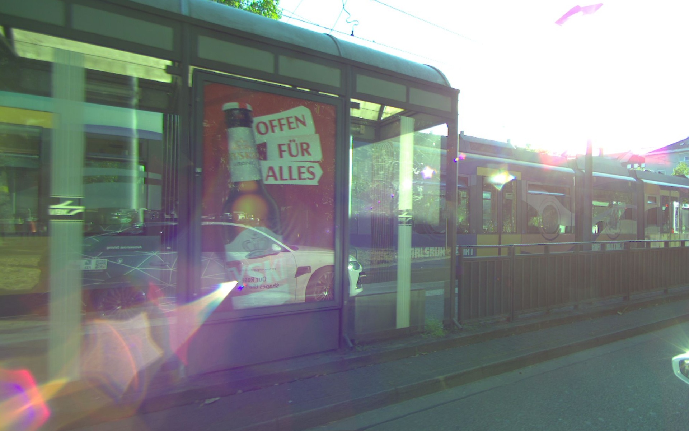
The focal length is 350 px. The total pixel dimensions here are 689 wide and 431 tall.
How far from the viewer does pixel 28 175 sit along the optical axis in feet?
13.7

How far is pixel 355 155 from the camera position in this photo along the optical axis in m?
6.40

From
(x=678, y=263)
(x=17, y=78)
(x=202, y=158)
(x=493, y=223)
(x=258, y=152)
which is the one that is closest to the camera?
(x=202, y=158)

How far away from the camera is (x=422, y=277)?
23.7 ft

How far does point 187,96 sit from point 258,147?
24.3 inches

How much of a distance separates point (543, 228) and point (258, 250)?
8.50 m

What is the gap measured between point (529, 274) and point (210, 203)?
13.4 feet

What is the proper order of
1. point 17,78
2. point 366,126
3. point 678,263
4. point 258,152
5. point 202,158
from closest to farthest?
point 202,158 < point 258,152 < point 17,78 < point 366,126 < point 678,263

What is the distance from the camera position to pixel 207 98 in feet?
8.88

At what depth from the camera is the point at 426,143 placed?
7414mm

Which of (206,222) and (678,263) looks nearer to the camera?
(206,222)

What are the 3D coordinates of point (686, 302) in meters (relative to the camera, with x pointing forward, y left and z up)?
(6.05, -5.81, -1.38)

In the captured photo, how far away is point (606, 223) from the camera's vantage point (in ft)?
34.7

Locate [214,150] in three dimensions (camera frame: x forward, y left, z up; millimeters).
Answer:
(2747, 1030, 505)

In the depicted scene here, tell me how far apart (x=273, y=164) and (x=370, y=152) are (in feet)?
12.7

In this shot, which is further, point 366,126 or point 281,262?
point 366,126

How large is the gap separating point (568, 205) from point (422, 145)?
17.2 ft

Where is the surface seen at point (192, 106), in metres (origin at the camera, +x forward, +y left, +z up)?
(2.62, 1.15, 0.79)

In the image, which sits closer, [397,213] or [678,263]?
[397,213]

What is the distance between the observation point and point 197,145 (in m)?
2.66

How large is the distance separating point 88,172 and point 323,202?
173 cm

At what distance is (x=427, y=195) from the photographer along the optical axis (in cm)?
716

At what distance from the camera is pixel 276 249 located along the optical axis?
2.97 metres
